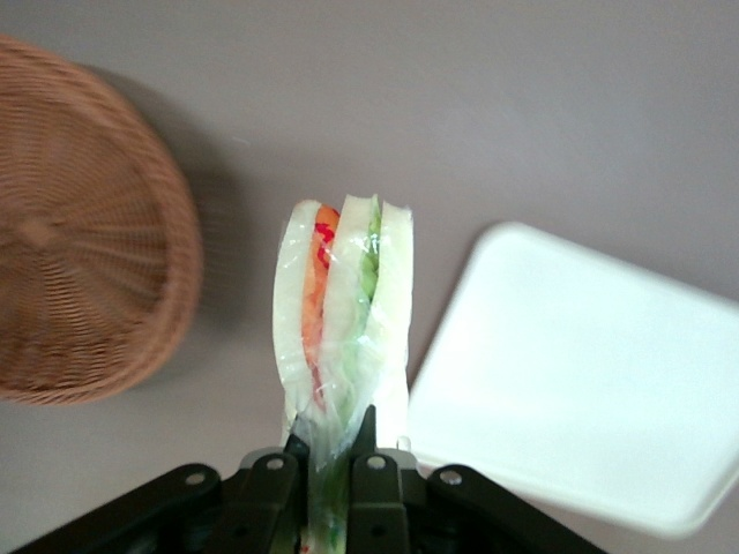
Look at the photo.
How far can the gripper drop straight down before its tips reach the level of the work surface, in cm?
~25.7 cm
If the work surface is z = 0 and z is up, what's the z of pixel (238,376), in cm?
~0.0 cm
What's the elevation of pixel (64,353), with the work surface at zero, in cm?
~2.3 cm
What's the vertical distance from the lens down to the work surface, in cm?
~39.5 cm
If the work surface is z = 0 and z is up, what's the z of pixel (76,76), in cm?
~5.1 cm
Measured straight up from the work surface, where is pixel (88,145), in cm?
~1.5 cm
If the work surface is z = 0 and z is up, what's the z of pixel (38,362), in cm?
~3.2 cm
